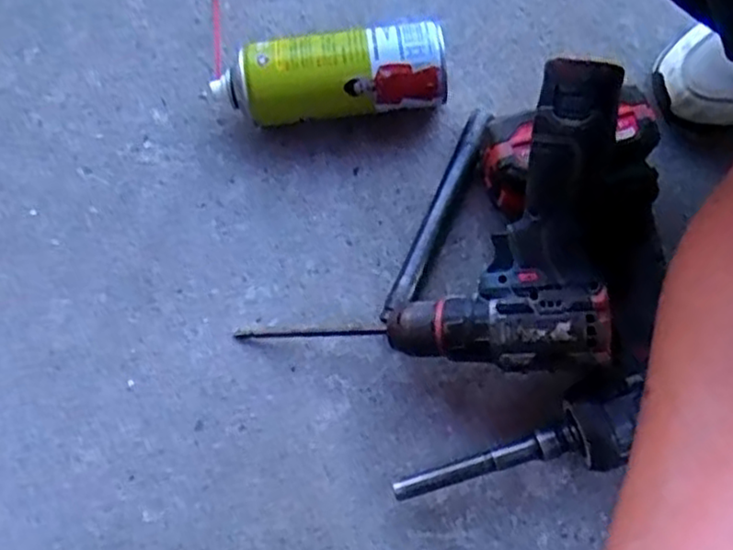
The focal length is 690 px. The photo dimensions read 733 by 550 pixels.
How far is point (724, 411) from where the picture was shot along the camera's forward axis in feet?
0.852

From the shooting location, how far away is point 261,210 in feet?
1.802

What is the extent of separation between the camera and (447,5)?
56.5cm

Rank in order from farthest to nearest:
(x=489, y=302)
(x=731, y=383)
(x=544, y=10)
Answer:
(x=544, y=10) → (x=489, y=302) → (x=731, y=383)

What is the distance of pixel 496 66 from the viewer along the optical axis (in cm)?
55.3

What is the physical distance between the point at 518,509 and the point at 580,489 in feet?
0.150

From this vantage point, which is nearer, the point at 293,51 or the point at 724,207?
the point at 724,207

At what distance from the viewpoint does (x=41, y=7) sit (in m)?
0.575

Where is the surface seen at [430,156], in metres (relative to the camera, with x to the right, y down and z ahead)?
(0.051, -0.094, 0.548)

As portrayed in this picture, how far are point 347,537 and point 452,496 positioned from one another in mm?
80

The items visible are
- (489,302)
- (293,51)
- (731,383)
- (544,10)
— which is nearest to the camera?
(731,383)

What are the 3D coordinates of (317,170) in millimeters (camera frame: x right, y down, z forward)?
(-38, -83, 551)

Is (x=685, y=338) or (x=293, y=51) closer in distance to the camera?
(x=685, y=338)

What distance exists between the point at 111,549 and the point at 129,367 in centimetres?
12.8

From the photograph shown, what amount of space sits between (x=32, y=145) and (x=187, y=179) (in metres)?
0.125

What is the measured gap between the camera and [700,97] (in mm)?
489

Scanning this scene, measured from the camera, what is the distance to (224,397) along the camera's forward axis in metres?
0.520

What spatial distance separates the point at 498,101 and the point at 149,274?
1.003ft

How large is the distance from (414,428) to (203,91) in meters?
0.314

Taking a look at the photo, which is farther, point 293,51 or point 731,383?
point 293,51

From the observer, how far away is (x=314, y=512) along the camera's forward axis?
1.625 ft

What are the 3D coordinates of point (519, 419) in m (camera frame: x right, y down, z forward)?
(0.110, 0.104, 0.496)

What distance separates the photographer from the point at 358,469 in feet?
1.639
